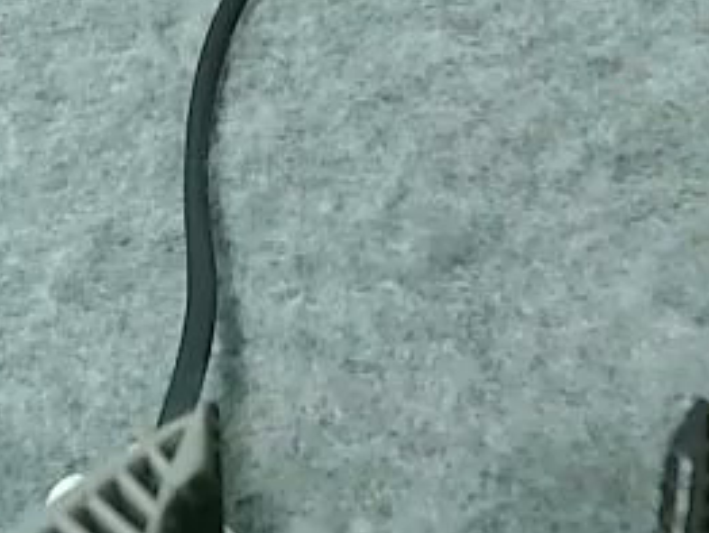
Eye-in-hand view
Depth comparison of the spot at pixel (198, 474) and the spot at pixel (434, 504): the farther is the spot at pixel (434, 504).
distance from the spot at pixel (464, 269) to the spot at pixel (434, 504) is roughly 4.2cm
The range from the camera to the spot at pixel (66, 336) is 23.1cm.
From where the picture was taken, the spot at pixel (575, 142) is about 21.9cm away.
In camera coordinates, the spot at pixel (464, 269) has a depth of 21.1cm.
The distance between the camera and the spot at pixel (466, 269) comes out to 21.1cm.
